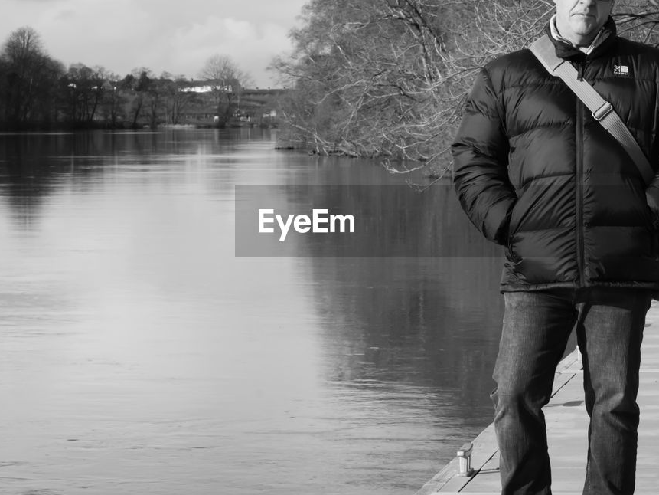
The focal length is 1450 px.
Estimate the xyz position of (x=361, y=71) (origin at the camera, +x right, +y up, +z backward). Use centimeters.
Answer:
(84, 460, -3798)

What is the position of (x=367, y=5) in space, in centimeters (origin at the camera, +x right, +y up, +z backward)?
(107, 678, -4071)

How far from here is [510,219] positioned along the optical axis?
4221 millimetres

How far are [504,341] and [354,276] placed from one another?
14.4 metres

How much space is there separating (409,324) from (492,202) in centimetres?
1027

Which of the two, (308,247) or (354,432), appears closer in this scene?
(354,432)

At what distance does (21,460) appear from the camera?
863 centimetres

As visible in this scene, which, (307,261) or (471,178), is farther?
(307,261)

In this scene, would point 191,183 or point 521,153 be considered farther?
point 191,183

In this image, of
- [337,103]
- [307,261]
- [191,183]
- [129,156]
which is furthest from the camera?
[129,156]

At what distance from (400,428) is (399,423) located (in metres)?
0.18

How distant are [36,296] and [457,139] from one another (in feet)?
42.3

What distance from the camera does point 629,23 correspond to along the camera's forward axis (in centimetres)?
1470

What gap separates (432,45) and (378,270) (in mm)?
18441

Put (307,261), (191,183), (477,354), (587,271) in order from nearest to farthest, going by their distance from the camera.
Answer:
1. (587,271)
2. (477,354)
3. (307,261)
4. (191,183)

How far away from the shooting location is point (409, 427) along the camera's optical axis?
371 inches

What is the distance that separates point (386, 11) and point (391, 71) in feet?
15.1

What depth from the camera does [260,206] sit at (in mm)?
31501

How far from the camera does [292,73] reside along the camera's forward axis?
196ft

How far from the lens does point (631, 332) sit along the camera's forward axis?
419 centimetres

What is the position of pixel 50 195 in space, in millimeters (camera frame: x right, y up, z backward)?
(-6718, 1267, -35342)

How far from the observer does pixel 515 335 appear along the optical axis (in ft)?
13.9

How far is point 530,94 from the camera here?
4.18 m
